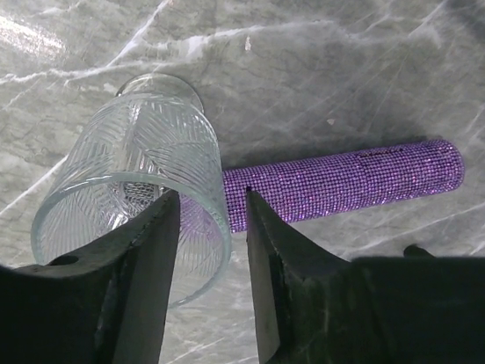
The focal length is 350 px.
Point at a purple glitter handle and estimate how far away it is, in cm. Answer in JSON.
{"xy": [314, 187], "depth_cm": 21.3}
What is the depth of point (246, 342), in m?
0.352
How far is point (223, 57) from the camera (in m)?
0.201
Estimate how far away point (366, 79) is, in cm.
21.6
